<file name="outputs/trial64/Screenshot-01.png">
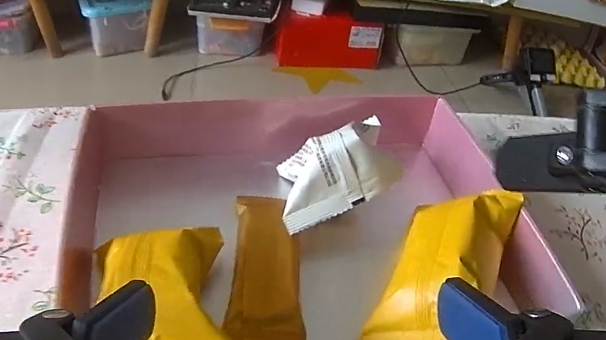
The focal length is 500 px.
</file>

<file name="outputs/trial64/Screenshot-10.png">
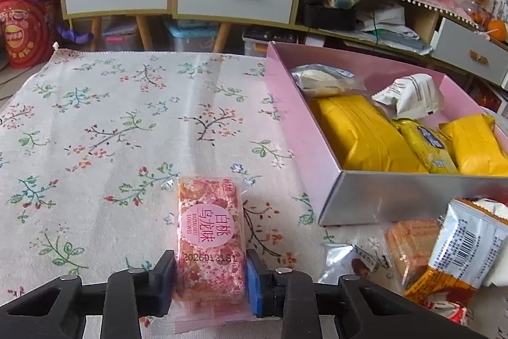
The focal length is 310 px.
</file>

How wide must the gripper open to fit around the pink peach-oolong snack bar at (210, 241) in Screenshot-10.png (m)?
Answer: Around 0.029 m.
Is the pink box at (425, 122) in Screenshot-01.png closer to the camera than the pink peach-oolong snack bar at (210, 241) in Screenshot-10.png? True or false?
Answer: False.
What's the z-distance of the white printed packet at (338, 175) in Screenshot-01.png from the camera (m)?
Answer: Around 0.282 m.
